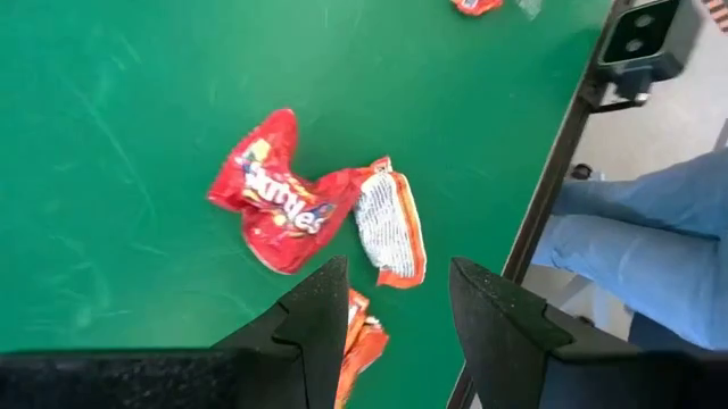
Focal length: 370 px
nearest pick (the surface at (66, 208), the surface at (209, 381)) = the surface at (209, 381)
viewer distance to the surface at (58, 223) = 0.17 metres
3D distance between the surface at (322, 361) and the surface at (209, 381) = 0.04 metres
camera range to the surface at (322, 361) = 0.07 metres
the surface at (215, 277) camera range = 0.20 metres
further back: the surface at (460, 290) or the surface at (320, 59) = the surface at (320, 59)
